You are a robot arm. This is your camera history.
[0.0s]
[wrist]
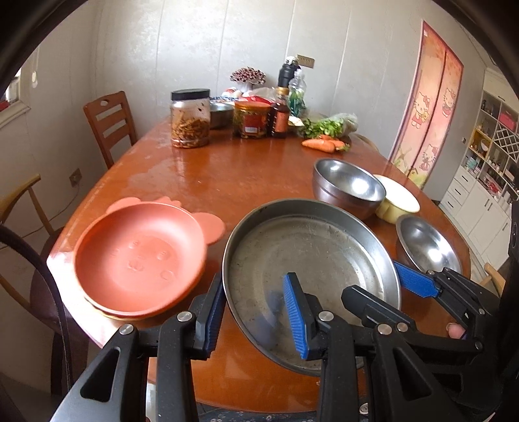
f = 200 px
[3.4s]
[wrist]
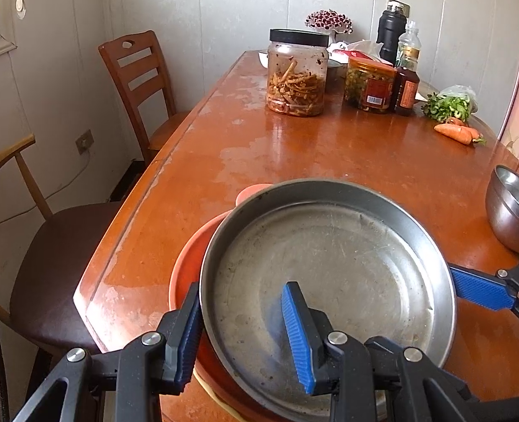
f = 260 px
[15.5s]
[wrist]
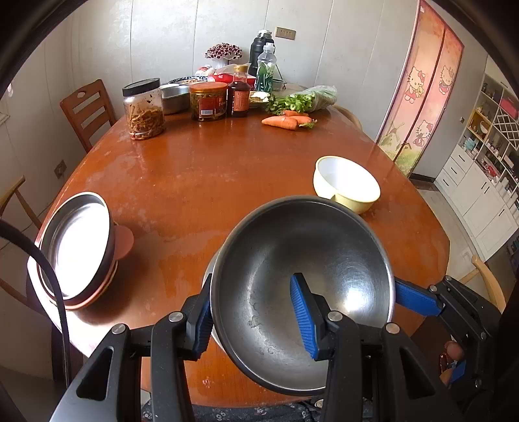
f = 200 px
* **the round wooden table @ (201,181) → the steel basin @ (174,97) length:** 349 millimetres.
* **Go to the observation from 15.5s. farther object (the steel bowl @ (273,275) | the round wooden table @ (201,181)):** The round wooden table.
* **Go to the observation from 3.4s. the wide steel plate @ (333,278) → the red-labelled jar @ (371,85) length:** 420 millimetres.
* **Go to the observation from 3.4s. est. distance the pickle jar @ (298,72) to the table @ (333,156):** 149 millimetres.
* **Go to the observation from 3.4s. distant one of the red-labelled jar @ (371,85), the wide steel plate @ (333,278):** The red-labelled jar.
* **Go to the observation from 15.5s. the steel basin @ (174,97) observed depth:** 436 millimetres.
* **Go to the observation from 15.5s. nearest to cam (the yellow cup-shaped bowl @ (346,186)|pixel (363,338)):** Pixel (363,338).
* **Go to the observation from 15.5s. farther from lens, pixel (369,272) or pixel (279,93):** Pixel (279,93).
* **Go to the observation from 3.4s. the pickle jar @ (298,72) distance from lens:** 342 millimetres.
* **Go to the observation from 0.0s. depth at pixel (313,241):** 167 millimetres.
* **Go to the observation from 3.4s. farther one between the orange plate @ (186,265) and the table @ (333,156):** The table.
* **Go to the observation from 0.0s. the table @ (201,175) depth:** 337 millimetres.
